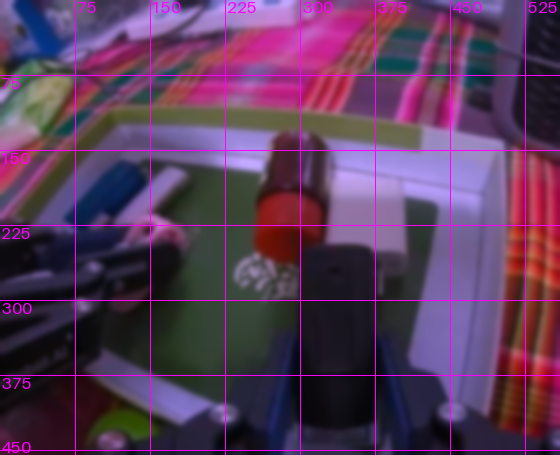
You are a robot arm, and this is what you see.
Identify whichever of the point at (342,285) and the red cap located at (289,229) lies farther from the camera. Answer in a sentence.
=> Between the point at (342,285) and the red cap located at (289,229), the one lying at greater depth is the red cap located at (289,229).
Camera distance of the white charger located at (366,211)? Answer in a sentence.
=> The distance between the lens and the white charger located at (366,211) is 14.8 cm.
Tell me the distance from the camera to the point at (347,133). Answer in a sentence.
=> By my estimate, the point at (347,133) is 17.5 cm from the camera.
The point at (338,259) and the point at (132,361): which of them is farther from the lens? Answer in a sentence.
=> Comparing how far the point at (338,259) and the point at (132,361) are from the camera, the farther is the point at (132,361).
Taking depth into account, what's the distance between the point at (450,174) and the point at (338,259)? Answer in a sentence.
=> The direct distance between the point at (450,174) and the point at (338,259) works out to 8.4 cm.
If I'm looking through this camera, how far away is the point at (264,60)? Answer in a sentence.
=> The camera is separated from the point at (264,60) by 30.2 cm.
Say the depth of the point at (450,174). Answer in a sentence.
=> Along the camera's viewing axis, the point at (450,174) is 16.6 cm out.
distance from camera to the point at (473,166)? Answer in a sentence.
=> The camera sees the point at (473,166) at a depth of 15.6 cm.
